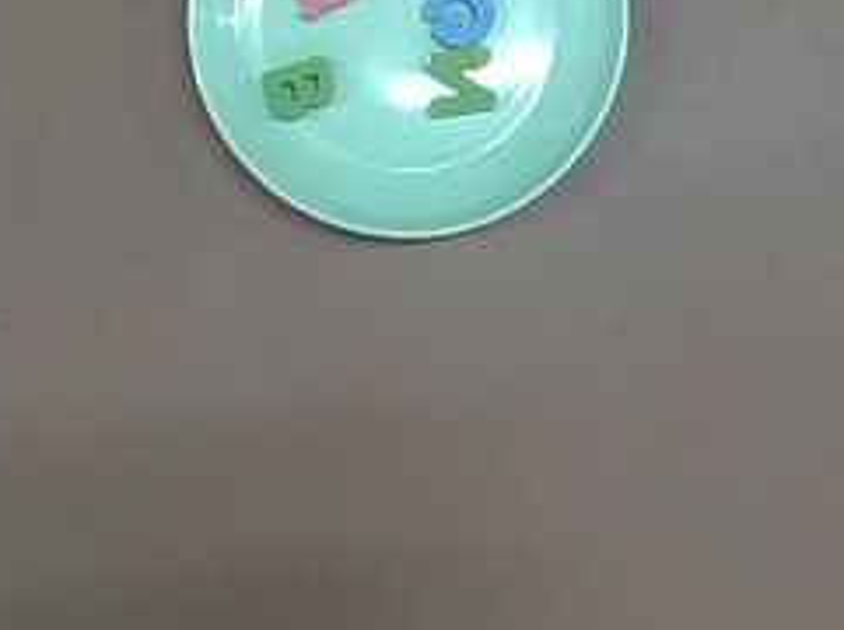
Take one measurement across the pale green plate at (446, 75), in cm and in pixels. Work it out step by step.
Physical size ≈ 19.8 cm
Opposite edges: (190, 19), (628, 19)
Apparent size = 628 - 190 = 438 px
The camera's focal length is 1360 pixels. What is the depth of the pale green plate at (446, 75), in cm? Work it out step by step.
Depth = focal length × physical size / apparent size = 1360 × 19.8 / 438 = 61.5 cm
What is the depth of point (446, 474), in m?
0.626
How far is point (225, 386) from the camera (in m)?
0.627
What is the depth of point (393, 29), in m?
0.625
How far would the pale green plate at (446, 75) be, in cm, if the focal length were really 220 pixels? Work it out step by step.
Depth = focal length × physical size / apparent size = 220 × 19.8 / 438 = 9.9 cm
